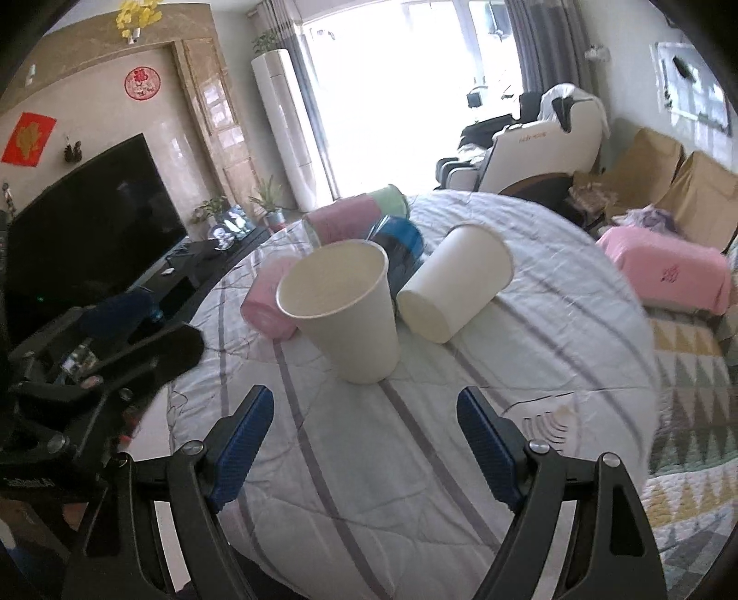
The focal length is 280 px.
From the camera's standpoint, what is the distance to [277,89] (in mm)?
1819

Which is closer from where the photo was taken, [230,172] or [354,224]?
[354,224]

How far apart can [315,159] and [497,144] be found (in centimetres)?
175.0

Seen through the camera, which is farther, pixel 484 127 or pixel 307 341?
pixel 484 127

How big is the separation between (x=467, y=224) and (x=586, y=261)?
17.0 cm

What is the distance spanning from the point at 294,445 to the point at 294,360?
0.08 meters

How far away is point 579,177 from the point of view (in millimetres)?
1221

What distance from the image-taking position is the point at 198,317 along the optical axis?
32.8cm

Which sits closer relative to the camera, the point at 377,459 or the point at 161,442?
the point at 377,459

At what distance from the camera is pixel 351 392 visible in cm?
20.3

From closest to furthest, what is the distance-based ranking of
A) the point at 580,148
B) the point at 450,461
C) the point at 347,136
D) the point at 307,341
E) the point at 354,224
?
the point at 450,461, the point at 307,341, the point at 354,224, the point at 580,148, the point at 347,136

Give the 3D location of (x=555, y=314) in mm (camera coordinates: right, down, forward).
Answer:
(167, -2, 208)

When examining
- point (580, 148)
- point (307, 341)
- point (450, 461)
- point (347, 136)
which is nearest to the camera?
point (450, 461)

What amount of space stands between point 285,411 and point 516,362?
176mm

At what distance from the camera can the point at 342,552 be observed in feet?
0.39

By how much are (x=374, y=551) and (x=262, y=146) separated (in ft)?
9.29

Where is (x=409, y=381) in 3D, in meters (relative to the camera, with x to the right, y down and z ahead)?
(0.033, 0.047, 0.199)

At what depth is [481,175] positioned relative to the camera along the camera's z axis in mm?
1382

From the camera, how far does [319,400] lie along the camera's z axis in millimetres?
203

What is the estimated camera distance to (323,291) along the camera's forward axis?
7.54 inches

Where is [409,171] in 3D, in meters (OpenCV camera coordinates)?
(0.478, -1.514, 2.683)

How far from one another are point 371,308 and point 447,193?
0.39 m

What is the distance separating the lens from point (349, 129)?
2405 millimetres
